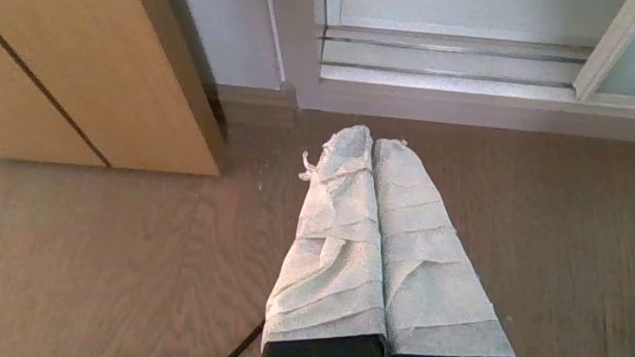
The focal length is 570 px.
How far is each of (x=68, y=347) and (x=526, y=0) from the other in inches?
27.39

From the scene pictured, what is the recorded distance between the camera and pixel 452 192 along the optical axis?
74.1cm

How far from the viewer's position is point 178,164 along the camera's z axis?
739 millimetres

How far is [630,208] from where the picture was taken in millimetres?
722

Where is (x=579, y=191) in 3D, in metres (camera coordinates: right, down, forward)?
(0.340, 0.017, 0.733)

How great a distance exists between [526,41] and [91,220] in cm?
61.4

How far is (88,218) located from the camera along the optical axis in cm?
74.5

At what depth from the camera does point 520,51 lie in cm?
70.9

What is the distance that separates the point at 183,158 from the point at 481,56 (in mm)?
403

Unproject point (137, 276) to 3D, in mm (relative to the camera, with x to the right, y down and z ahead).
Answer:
(-226, 124, 707)

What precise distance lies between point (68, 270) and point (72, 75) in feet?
0.90

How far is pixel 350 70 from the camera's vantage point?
74.3 cm

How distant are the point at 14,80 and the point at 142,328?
31.7 cm

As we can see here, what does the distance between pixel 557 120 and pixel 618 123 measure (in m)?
0.08

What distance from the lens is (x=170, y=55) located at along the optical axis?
1.756 feet

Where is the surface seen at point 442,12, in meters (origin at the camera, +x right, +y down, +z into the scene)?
(0.161, -0.214, 0.724)

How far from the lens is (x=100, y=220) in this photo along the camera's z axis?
0.74m

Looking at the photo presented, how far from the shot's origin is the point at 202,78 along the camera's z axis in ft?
2.52
